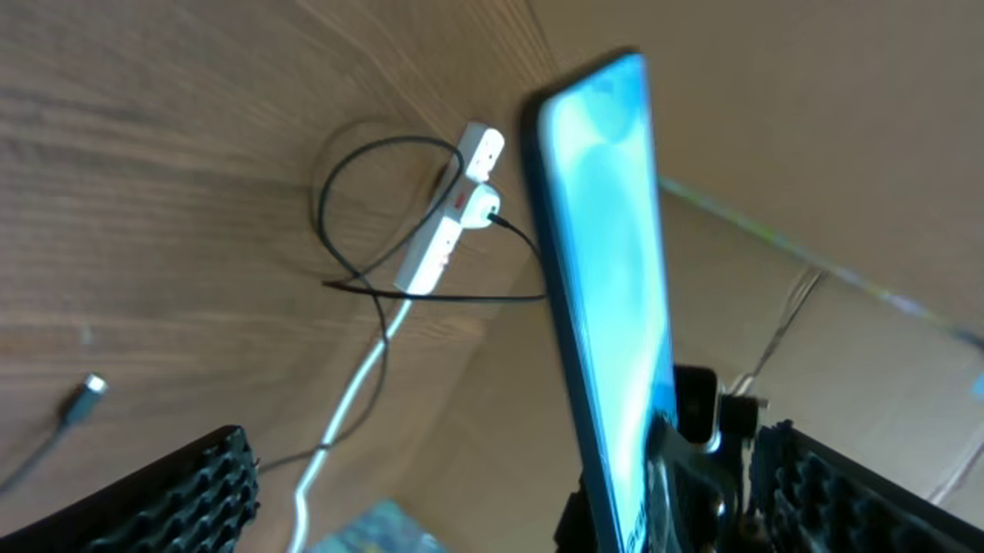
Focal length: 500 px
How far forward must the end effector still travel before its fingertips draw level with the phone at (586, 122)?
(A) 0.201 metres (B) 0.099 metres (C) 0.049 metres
(C)
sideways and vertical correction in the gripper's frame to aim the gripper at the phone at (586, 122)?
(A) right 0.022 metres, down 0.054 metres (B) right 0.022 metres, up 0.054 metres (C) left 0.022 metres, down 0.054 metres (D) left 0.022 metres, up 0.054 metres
(B)
